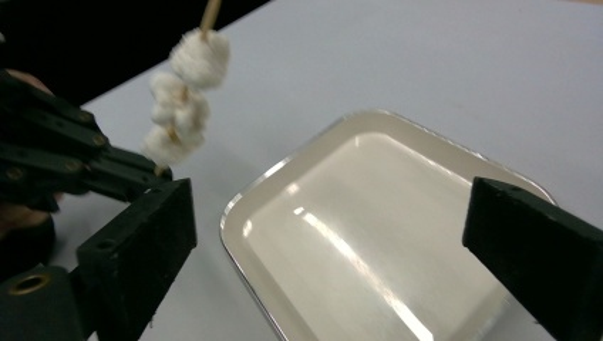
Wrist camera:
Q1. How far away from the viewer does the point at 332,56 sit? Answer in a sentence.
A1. The point at 332,56 lies at roughly 34.0cm from the camera.

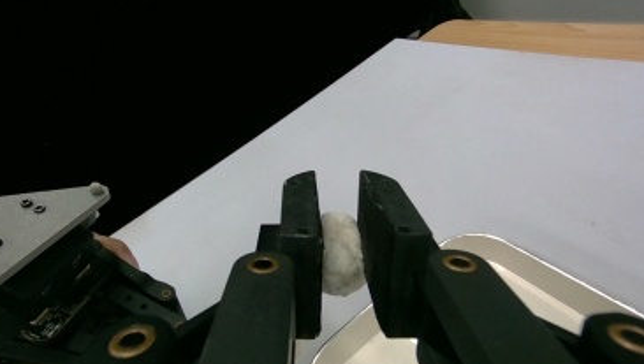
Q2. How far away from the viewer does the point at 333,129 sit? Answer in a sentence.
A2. The point at 333,129 lies at roughly 45.9cm from the camera.

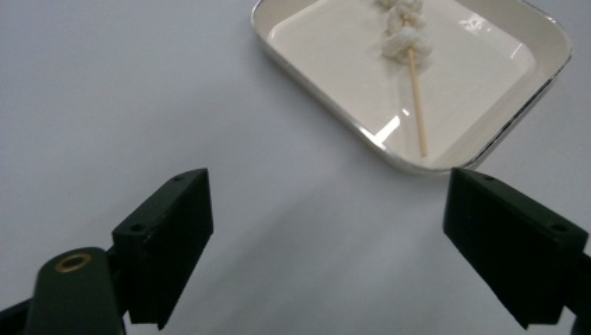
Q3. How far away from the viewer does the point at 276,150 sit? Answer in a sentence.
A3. The point at 276,150 lies at roughly 15.9cm from the camera.

